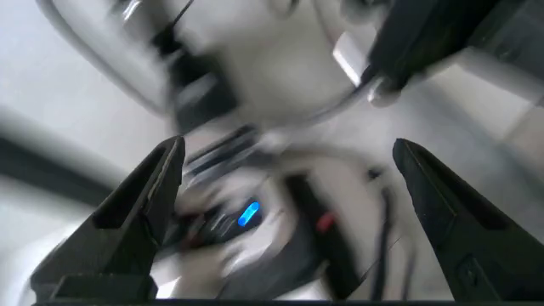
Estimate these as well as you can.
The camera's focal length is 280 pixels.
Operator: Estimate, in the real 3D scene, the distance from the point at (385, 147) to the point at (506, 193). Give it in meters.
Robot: About 0.33 meters apart.
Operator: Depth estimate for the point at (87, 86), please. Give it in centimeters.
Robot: Maybe 78 centimeters.
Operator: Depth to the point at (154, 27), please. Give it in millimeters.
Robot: 578 millimeters from the camera.
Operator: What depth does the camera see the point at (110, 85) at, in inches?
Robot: Around 30 inches.
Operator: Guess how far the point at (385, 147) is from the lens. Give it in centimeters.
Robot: Close to 90 centimeters.
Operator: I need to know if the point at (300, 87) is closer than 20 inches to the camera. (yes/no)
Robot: no
